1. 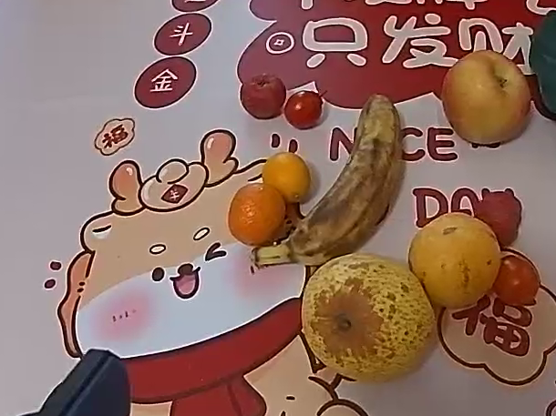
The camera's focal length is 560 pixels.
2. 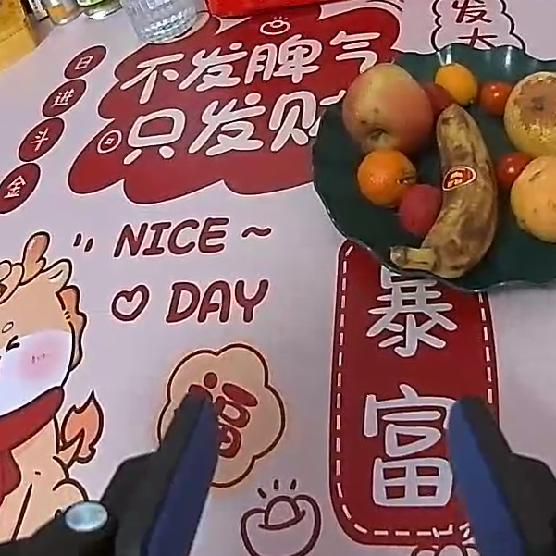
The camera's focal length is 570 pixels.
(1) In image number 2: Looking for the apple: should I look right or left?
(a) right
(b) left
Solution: a
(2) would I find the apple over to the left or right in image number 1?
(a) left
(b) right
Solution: b
